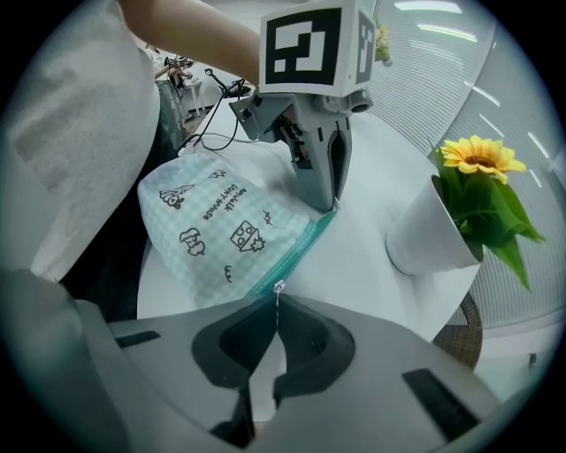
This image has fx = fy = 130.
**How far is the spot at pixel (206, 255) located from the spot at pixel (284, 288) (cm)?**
7.9 cm.

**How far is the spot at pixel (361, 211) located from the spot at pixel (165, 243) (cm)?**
23.7 cm.

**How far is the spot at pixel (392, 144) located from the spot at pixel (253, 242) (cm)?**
58.9 cm.

